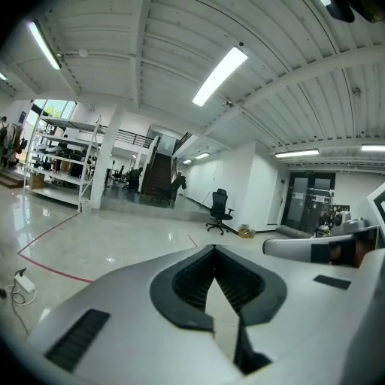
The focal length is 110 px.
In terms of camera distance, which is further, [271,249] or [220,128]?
[220,128]

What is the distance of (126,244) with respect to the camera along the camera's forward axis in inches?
58.90

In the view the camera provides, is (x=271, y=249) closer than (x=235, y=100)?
Yes

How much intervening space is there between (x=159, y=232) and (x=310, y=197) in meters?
4.948

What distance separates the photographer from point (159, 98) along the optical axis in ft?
7.076

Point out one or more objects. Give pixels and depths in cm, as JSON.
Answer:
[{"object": "black office chair", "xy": [218, 210], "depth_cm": 302.2}]

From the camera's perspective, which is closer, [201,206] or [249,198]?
[249,198]

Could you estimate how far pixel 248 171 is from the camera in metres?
2.816

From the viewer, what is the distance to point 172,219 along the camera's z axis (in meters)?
3.149

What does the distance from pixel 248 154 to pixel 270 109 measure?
146.7 cm

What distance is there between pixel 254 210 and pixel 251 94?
282.8cm

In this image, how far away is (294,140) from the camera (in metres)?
2.059

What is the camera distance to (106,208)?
2.582 metres

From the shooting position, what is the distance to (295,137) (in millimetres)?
1943

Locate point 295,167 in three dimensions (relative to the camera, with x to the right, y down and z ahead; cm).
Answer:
(379.5, -96.4, 314.4)

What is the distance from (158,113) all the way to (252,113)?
2.321 meters

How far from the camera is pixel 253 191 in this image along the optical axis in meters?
2.852

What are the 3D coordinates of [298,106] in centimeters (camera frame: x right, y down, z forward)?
(175.9, -152.9, 114.4)
